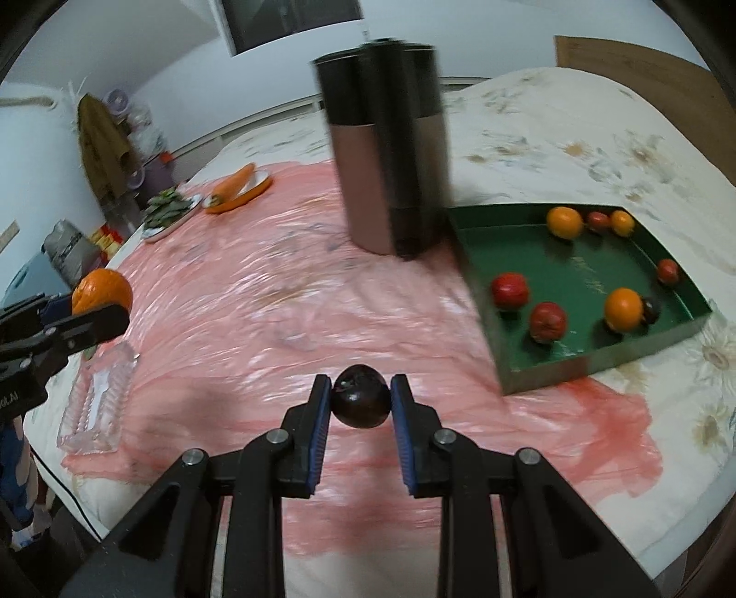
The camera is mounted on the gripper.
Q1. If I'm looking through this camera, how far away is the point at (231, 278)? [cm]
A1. 32.9 cm or so.

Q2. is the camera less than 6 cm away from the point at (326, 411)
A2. no

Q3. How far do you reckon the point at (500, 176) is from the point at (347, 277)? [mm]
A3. Around 324 mm.

